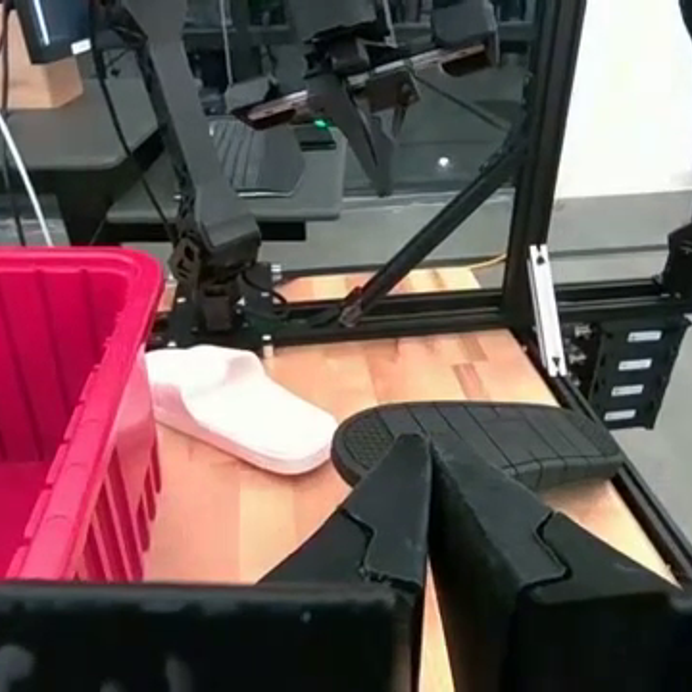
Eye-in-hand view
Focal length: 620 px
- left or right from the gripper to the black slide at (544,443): Right
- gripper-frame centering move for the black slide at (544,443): Right by 14 centimetres and down by 20 centimetres
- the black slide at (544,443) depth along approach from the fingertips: 38 centimetres
